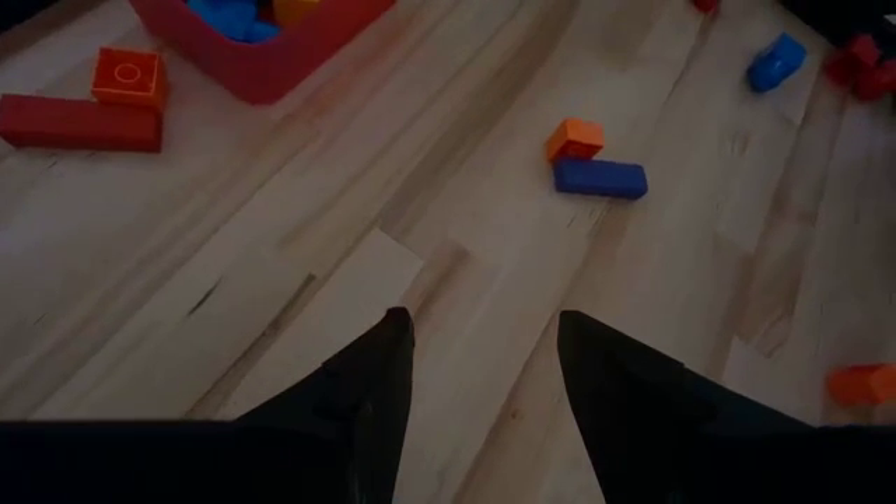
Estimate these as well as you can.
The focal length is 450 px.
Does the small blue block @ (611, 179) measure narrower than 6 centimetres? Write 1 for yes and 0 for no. 1
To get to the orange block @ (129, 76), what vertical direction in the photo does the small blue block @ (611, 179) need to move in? Up.
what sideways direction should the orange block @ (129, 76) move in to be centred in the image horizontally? Right.
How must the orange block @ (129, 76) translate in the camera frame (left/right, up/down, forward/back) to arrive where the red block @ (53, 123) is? Left: 3.1 centimetres, down: 3.3 centimetres, back: 1.6 centimetres.
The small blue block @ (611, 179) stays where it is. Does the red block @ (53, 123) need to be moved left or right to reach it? Right.
